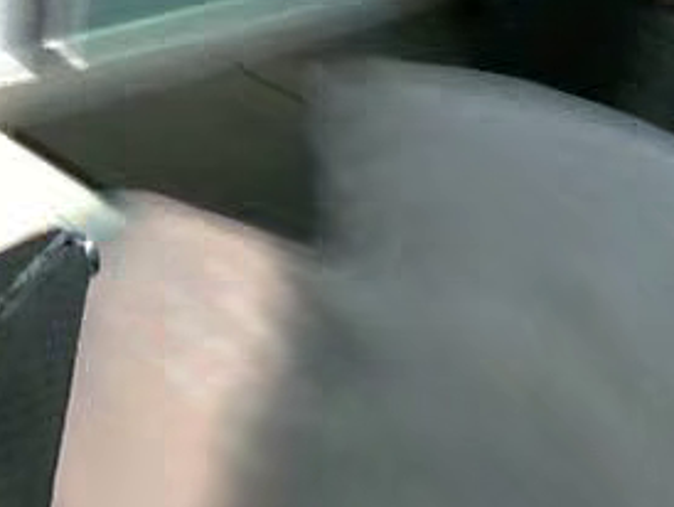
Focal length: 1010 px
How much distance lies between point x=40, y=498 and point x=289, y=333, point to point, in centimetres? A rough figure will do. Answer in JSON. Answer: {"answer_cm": 35}
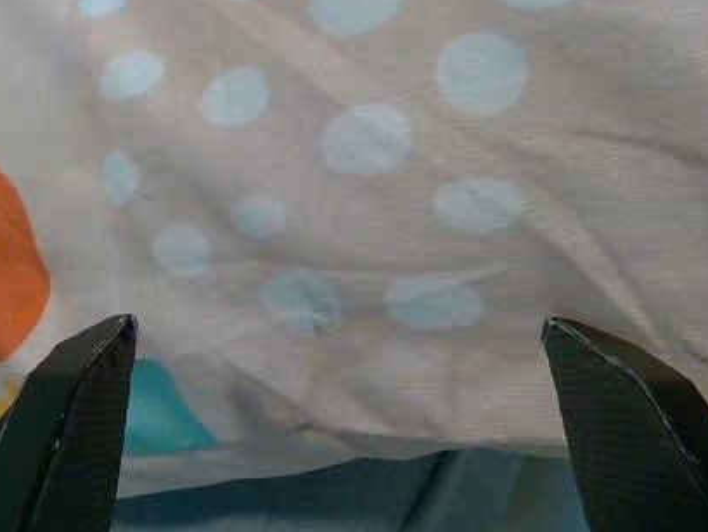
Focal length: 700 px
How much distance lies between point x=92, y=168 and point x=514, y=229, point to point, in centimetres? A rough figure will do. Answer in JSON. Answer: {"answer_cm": 10}
